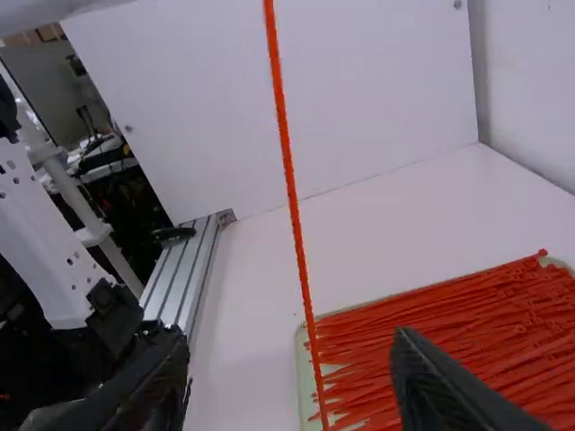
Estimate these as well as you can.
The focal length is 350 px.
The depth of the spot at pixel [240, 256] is 746 millimeters.
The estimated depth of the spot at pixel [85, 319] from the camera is 353 millimeters.
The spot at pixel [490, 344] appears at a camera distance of 396 millimeters.
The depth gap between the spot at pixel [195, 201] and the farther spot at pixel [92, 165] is 848 millimeters.
